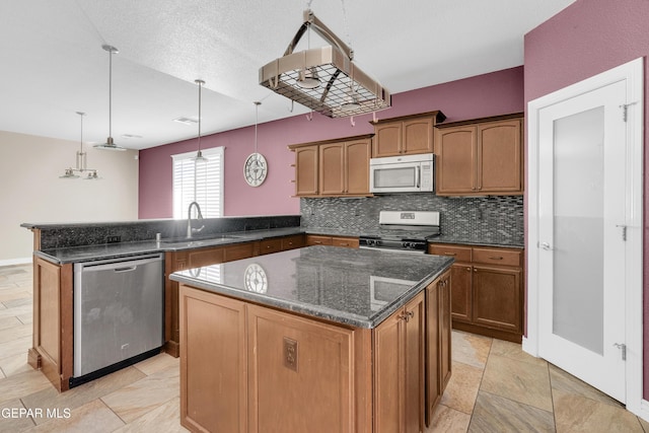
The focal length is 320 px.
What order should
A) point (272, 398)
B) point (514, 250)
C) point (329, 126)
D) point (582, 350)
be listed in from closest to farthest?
point (272, 398) < point (582, 350) < point (514, 250) < point (329, 126)

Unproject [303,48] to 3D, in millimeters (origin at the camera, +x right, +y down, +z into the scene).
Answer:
(-208, -1680, 3186)

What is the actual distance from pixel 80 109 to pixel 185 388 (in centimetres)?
545

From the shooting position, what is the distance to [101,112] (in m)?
5.38

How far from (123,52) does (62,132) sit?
4.98m

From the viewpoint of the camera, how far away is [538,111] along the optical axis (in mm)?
2807

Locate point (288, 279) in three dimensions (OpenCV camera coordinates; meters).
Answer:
(-0.17, 0.30, 1.53)

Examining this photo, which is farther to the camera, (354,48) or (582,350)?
(354,48)

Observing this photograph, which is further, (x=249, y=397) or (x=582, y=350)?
(x=582, y=350)

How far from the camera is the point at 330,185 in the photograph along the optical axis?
4.63 metres

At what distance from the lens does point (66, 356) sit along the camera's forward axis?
229cm

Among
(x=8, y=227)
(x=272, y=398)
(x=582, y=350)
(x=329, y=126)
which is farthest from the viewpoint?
(x=8, y=227)

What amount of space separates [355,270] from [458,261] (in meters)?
2.04

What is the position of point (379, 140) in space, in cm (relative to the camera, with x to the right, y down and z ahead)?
(71, -98, 409)

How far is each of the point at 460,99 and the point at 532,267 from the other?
221 cm

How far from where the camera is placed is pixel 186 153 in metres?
7.45

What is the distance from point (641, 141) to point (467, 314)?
203cm

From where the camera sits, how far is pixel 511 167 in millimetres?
3217

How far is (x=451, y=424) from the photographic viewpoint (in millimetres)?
1930

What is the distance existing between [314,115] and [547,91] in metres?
3.34

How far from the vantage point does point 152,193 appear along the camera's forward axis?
8.38 meters

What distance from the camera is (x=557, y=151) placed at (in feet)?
8.74
